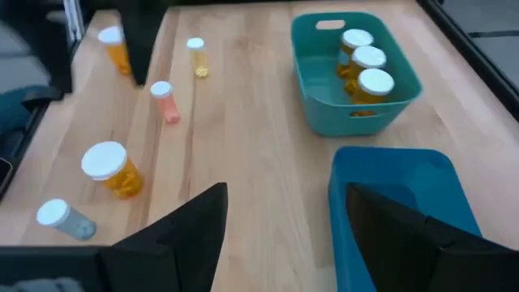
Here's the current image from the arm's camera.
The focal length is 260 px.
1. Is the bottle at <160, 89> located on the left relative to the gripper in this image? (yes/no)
Yes
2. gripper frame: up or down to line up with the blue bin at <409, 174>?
down
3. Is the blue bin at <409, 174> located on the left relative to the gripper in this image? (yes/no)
No
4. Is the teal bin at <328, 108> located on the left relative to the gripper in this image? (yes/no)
No
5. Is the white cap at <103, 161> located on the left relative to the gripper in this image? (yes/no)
Yes
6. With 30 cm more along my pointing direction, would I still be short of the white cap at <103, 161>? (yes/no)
No
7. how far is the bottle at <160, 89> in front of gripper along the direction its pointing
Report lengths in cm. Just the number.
25.1
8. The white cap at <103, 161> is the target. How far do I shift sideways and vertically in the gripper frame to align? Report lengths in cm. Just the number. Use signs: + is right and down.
[-17.7, 5.6]
